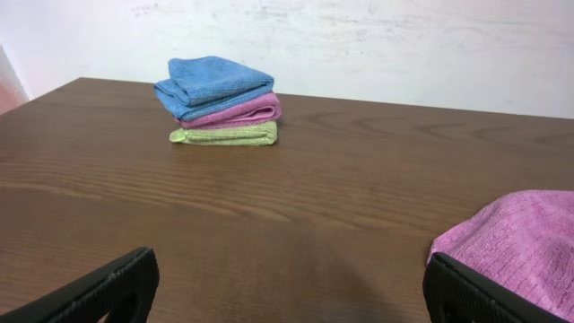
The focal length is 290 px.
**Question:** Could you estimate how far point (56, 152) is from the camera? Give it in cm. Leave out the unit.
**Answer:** 40.5

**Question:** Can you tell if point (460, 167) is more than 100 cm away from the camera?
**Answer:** no

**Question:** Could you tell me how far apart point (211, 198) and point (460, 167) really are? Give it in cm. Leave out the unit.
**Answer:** 34.6

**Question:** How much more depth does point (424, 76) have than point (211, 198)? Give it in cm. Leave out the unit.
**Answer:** 24.4

